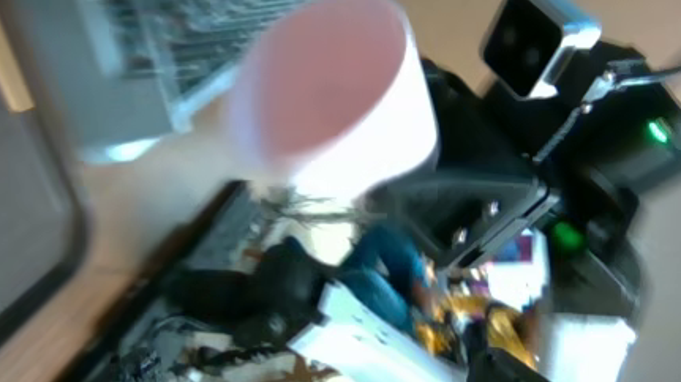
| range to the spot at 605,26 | 80 centimetres |
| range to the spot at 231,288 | 47 centimetres |
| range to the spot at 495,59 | 26 centimetres |
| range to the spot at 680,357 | 387 centimetres |
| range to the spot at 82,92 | 37 centimetres |
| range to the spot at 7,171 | 34 centimetres |
